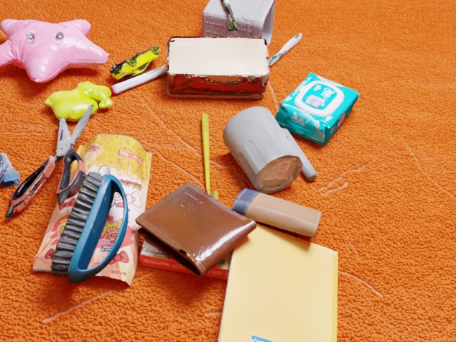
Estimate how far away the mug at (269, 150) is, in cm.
96.9
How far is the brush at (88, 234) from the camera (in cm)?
80.4
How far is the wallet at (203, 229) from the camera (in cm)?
83.6
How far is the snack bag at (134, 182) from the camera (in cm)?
87.9
